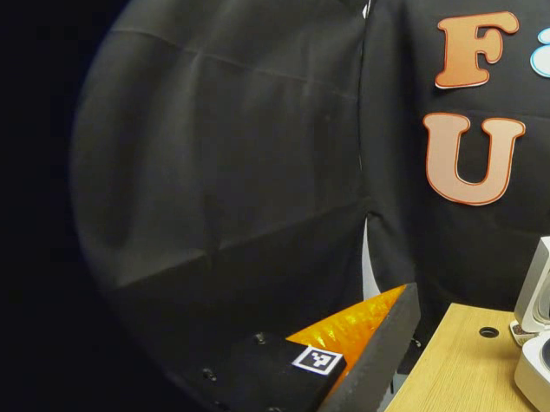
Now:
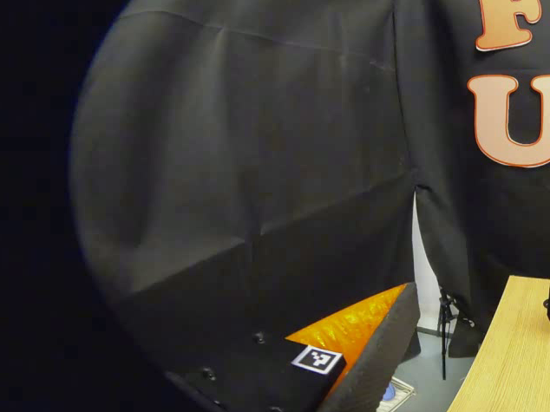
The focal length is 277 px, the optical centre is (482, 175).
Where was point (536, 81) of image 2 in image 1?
[487, 124]
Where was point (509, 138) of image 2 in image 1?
[457, 176]
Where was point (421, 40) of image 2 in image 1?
[386, 70]
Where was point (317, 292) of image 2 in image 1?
[268, 305]
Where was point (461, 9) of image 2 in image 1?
[428, 41]
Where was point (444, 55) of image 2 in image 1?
[406, 87]
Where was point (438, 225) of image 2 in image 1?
[387, 250]
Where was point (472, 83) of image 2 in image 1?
[427, 120]
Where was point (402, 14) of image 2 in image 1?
[372, 41]
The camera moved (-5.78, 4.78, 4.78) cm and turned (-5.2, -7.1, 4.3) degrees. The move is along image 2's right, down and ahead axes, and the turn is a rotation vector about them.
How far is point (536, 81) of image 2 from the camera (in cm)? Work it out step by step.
Match in image 1: (487, 124)
Lens distortion: too large to triangulate
Depth ~ 77.4 cm
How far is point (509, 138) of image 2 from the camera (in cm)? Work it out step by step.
Match in image 1: (457, 176)
Lens distortion: too large to triangulate
Depth ~ 85.4 cm
